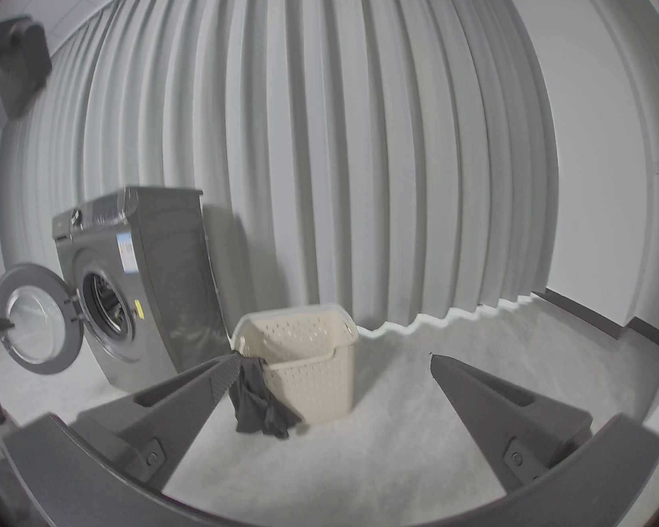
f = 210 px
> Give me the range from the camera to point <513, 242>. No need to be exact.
About 41 inches.
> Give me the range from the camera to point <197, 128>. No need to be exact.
About 32 inches.
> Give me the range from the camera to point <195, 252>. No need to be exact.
About 30 inches.
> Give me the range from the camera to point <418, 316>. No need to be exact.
About 48 inches.
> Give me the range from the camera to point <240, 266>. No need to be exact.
About 43 inches.
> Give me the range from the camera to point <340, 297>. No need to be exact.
About 42 inches.
